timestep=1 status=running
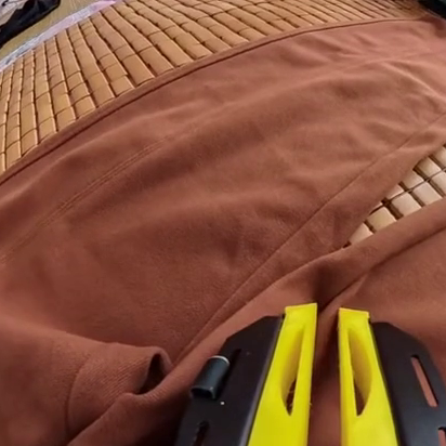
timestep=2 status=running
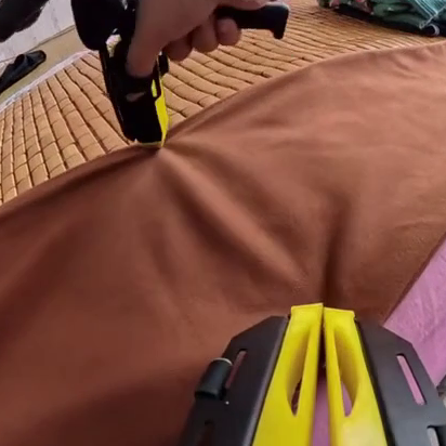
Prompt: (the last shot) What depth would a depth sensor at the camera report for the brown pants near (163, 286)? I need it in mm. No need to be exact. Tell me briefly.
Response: Maybe 204 millimeters.

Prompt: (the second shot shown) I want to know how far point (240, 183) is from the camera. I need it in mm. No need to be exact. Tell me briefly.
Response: Roughly 249 millimeters.

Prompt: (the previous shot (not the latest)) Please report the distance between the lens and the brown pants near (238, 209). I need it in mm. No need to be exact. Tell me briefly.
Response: It's about 219 millimeters away.

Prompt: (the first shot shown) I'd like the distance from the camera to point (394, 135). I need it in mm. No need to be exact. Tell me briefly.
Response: 242 millimeters.

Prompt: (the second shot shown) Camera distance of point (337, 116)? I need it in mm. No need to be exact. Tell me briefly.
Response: It's roughly 289 millimeters from the lens.

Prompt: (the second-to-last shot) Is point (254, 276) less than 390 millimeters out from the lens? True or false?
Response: true

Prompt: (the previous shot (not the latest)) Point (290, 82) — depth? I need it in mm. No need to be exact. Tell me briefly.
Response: Estimated at 308 millimeters.

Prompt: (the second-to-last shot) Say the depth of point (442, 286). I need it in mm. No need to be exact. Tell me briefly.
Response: Around 161 millimeters.

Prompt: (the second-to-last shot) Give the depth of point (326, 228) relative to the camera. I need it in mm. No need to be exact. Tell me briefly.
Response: Its depth is about 196 millimeters.

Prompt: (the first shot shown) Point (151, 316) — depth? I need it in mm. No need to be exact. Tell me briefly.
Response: 184 millimeters or so.

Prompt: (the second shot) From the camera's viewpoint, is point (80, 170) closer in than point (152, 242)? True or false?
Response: false

